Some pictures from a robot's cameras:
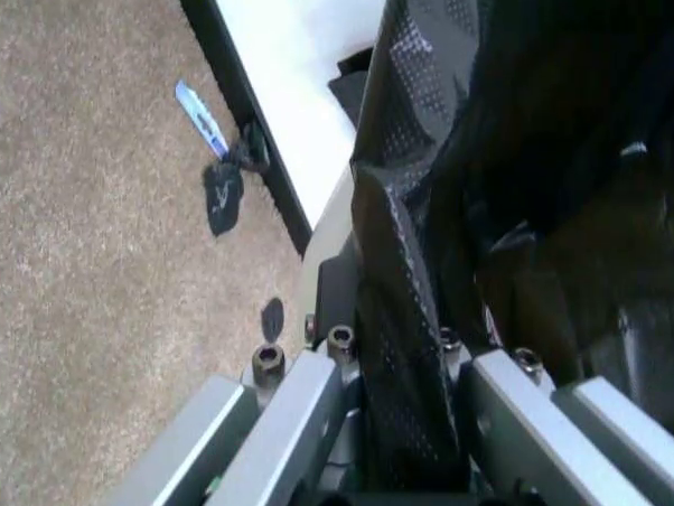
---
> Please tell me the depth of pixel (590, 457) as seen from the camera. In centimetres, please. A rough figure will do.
Looks like 6 centimetres.
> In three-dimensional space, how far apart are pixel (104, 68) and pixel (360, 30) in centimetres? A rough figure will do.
Just about 28 centimetres.
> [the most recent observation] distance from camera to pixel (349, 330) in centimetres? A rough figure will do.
Depth: 10 centimetres.
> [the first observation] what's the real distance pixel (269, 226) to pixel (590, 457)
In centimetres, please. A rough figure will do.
About 60 centimetres.
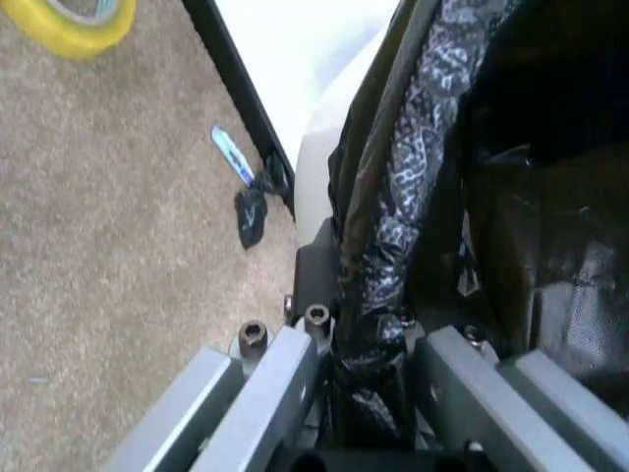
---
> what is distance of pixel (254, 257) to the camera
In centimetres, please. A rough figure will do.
Its depth is about 58 centimetres.
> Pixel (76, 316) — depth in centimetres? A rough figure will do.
35 centimetres or so.
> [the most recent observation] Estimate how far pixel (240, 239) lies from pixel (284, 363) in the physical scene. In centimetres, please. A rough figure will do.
49 centimetres
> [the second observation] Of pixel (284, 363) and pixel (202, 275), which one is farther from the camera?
Pixel (202, 275), by depth.
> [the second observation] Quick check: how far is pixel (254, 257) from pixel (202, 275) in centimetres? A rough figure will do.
Approximately 11 centimetres.
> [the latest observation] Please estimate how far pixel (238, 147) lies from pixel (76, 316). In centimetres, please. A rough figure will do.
approx 30 centimetres
